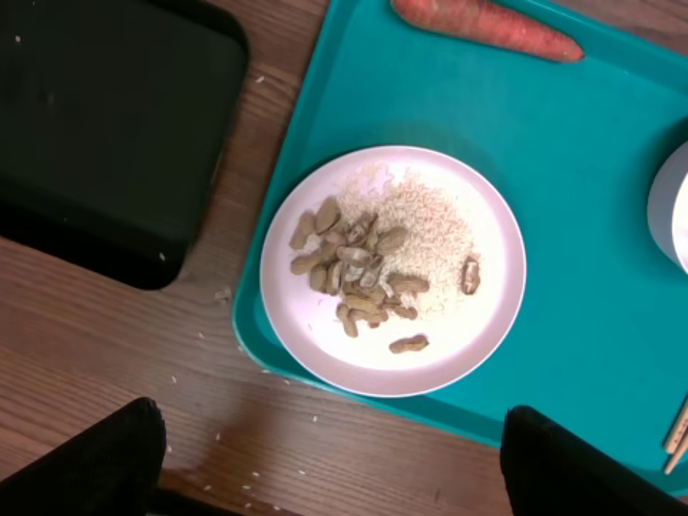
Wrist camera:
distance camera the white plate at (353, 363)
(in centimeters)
About 36.3cm from the camera.
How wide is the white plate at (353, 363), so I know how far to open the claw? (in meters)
About 0.187m.
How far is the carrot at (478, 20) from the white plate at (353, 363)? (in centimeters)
I get 25.1cm.
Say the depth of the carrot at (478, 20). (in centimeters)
Depth: 27.9cm.
